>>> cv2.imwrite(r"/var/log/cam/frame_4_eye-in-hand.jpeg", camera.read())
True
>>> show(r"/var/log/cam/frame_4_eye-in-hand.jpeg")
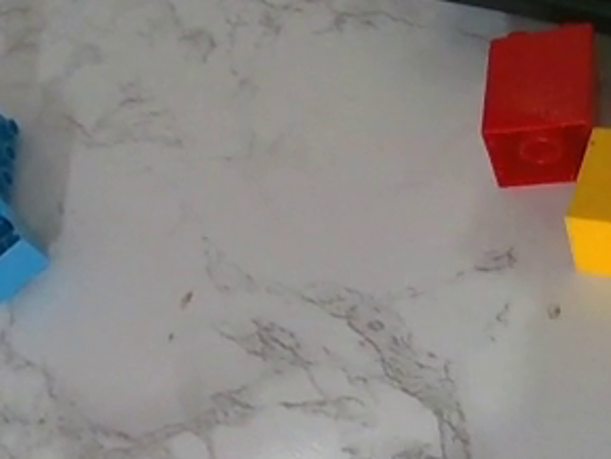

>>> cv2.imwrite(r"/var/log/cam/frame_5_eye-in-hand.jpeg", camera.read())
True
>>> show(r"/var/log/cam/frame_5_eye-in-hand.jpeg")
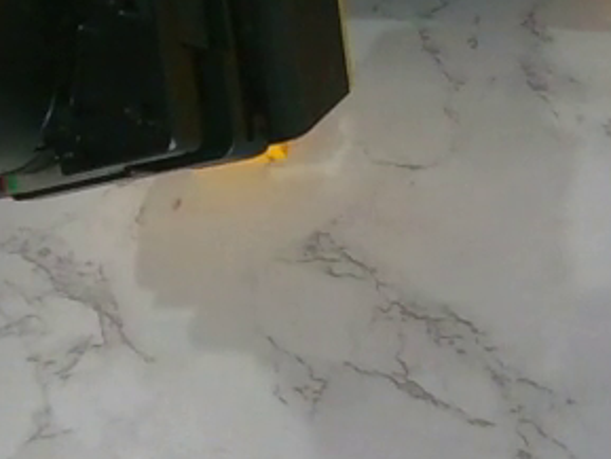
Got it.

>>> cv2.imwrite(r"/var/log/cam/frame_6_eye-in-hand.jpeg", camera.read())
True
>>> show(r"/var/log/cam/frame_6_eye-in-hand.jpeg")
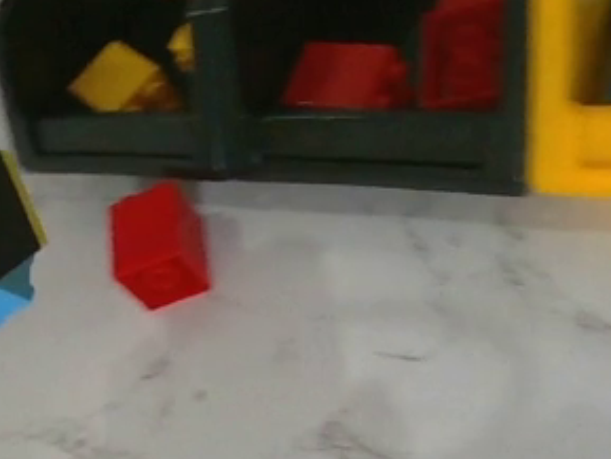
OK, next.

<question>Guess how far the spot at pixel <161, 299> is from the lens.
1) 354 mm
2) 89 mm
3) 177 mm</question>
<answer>1)</answer>
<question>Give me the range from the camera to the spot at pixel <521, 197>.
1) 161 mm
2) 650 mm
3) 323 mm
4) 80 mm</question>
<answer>3)</answer>
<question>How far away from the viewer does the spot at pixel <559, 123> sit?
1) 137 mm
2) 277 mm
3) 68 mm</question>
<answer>2)</answer>
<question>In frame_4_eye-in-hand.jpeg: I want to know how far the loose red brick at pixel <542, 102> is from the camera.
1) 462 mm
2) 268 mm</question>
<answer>2)</answer>
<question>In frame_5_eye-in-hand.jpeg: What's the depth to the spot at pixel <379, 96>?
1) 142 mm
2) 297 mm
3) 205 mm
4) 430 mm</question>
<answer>2)</answer>
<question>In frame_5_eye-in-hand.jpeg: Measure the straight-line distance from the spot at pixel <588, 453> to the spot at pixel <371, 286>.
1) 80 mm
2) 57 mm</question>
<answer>1)</answer>
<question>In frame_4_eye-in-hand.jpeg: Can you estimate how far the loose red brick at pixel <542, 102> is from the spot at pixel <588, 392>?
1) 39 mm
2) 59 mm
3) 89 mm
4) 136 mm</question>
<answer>3)</answer>
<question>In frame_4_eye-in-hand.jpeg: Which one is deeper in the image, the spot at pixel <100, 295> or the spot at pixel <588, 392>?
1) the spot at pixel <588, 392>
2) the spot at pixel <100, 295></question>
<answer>2)</answer>
